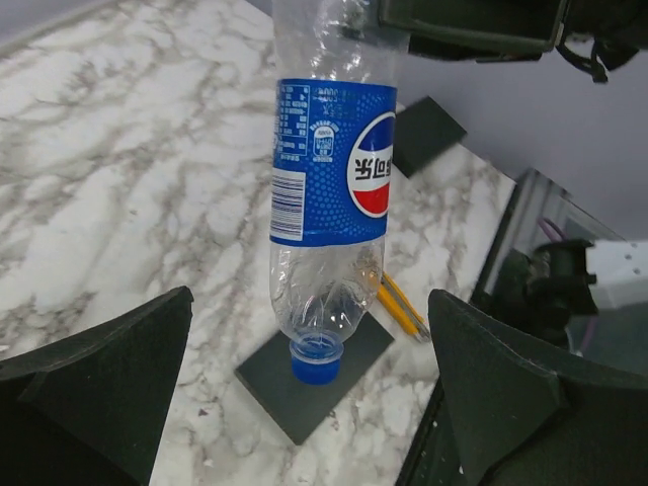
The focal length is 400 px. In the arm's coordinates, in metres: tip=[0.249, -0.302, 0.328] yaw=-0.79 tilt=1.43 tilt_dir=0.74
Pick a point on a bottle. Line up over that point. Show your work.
Bottle: at (336, 60)
Where the gripper would land: (238, 419)
Offset right in the picture ≈ 0.003 m
Offset up in the picture ≈ 0.100 m
Picture right, in the arm's axes = (cos(yaw), sin(yaw)) = (cos(-0.79), sin(-0.79)) = (0.704, -0.710)
Picture up, in the arm's axes = (-sin(yaw), cos(yaw)) = (0.710, 0.704)
Move = offset right × picture right + offset up × picture up = 0.003 × (0.704, -0.710) + 0.100 × (0.710, 0.704) = (0.073, 0.068) m
Target = tip + move = (0.249, -0.302) + (0.073, 0.068) = (0.322, -0.234) m
Length of the move = √(0.073² + 0.068²) = 0.100 m
Lined up to begin with (within 0.02 m)? 0.100 ≥ 0.02, so no
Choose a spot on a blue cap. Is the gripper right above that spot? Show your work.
Blue cap: at (318, 351)
Where the gripper would land: (238, 419)
Offset right in the picture ≈ 0.026 m
Offset up in the picture ≈ 0.006 m
Picture right, in the arm's axes = (cos(yaw), sin(yaw)) = (cos(-0.79), sin(-0.79)) = (0.704, -0.710)
Picture up, in the arm's axes = (-sin(yaw), cos(yaw)) = (0.710, 0.704)
Move = offset right × picture right + offset up × picture up = 0.026 × (0.704, -0.710) + 0.006 × (0.710, 0.704) = (0.023, -0.014) m
Target = tip + move = (0.249, -0.302) + (0.023, -0.014) = (0.272, -0.316) m
Length of the move = √(0.023² + (-0.014)²) = 0.027 m
Lined up (within 0.02 m)? 0.027 ≥ 0.02, so no
